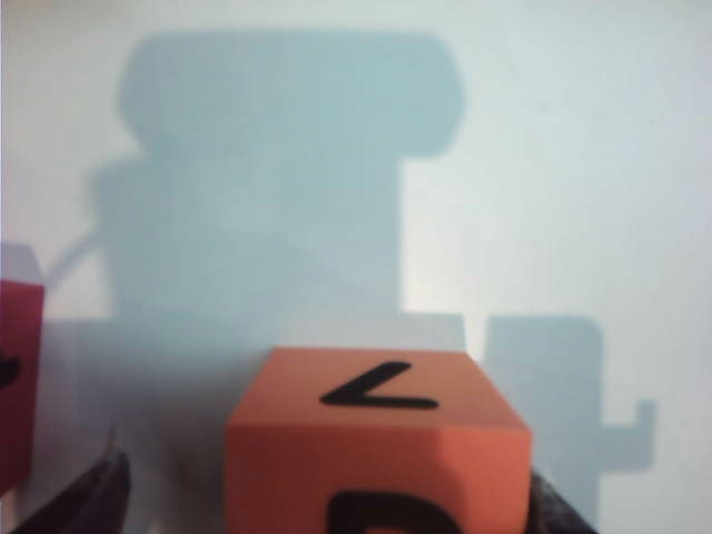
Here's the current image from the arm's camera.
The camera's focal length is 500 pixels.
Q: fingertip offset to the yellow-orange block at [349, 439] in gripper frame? Right by 0.3 inches / up by 0.6 inches / back by 0.3 inches.
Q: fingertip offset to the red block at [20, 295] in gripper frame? Left by 2.9 inches / up by 0.5 inches / forward by 1.4 inches.
